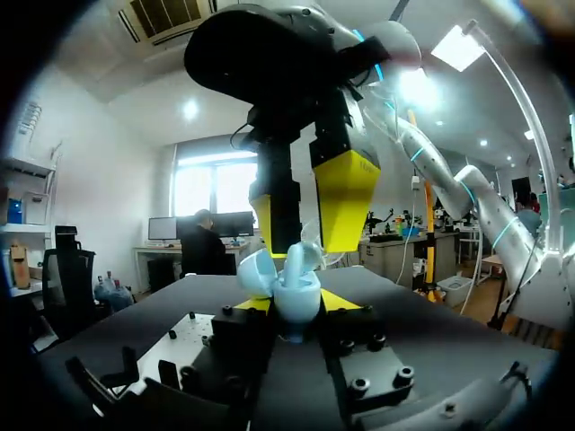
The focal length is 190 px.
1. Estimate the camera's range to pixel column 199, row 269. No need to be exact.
1.5 m
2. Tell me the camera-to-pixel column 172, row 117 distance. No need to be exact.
1.9 m
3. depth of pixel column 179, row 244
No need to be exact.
2.2 m
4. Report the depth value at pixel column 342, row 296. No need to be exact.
0.4 m
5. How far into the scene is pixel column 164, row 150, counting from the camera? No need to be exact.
2.6 m
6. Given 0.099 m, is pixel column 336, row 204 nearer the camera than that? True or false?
True
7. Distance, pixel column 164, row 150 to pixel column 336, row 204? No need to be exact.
3.7 m
